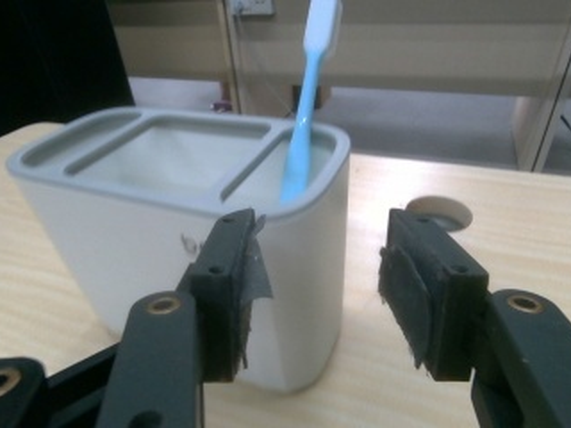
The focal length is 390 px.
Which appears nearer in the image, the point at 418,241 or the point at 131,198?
the point at 418,241

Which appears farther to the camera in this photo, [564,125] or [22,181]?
[564,125]

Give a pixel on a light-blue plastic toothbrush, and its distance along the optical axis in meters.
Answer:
(307, 98), 0.179 meters

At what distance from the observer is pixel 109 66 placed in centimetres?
126.5

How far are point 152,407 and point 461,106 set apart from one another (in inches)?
90.99

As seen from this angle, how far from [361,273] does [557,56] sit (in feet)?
4.342

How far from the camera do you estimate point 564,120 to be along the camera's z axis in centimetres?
164.7

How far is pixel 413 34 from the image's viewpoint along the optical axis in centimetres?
128.2

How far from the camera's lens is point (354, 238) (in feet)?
0.942

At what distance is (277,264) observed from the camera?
0.453 ft

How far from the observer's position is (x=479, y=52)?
124.8 centimetres

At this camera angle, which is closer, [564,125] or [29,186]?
[29,186]

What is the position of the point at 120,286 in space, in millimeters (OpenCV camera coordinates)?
(-82, 36, 193)

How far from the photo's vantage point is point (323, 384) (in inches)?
7.74

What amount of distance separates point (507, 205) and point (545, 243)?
4.6cm

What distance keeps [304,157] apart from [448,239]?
0.097m

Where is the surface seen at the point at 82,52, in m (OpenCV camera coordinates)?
(-0.654, -0.522, 1.246)

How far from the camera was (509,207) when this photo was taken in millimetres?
302
